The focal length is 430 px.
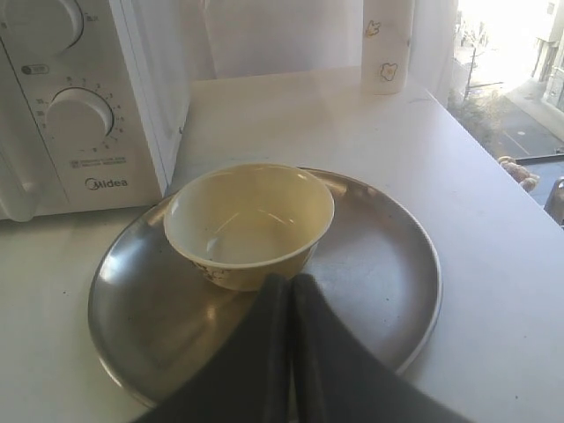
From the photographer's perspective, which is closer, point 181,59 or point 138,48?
point 138,48

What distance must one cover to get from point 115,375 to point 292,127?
0.406 m

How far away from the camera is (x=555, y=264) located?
0.353 m

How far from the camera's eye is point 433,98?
2.179 ft

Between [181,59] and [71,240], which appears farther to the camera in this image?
[181,59]

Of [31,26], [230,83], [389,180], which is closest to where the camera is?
[31,26]

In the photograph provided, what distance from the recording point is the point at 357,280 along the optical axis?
346 millimetres

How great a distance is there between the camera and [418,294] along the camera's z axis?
1.066 feet

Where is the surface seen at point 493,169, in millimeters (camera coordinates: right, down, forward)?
(233, -27, 480)

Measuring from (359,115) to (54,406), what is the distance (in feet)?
1.646

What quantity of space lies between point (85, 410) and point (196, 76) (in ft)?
2.280

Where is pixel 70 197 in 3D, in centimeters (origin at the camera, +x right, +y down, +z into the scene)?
(-20.1, 0.3, 42.0)

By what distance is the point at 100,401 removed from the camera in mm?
277

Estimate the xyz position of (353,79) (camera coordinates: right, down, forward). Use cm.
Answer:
(12.7, -19.9, 75.5)

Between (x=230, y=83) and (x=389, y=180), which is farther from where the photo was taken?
(x=230, y=83)

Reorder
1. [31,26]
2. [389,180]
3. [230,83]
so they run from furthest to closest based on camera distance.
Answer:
[230,83] > [389,180] > [31,26]

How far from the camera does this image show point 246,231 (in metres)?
0.397

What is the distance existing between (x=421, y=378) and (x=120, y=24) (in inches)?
13.06

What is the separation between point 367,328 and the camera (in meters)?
0.307

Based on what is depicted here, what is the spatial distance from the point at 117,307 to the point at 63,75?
18.6cm

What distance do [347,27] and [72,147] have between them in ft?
2.011

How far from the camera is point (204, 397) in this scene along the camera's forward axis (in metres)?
0.068

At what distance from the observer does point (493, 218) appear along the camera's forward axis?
408mm
